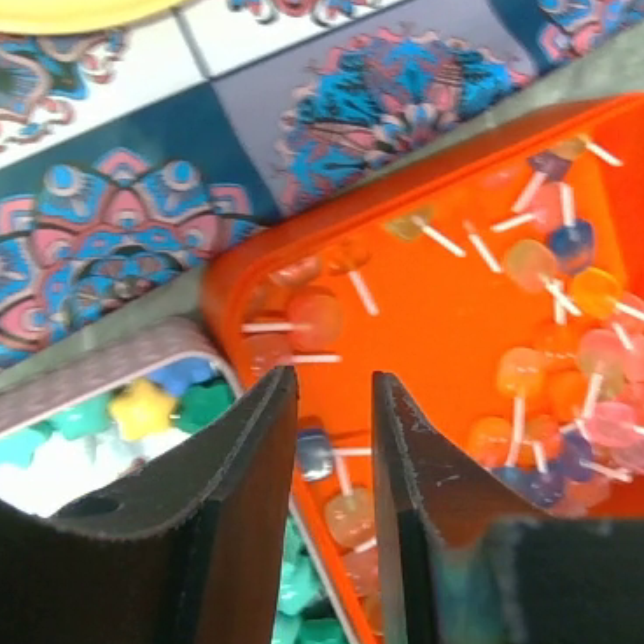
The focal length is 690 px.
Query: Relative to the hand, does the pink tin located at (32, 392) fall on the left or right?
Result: Hmm, left.
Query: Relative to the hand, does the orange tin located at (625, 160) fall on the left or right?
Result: Hmm, right.
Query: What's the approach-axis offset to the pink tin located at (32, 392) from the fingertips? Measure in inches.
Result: It's 1.2 inches.
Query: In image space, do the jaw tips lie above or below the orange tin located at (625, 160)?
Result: In the image, the jaw tips are below the orange tin located at (625, 160).
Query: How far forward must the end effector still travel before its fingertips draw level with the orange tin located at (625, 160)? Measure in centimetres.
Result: 14.6 centimetres forward.
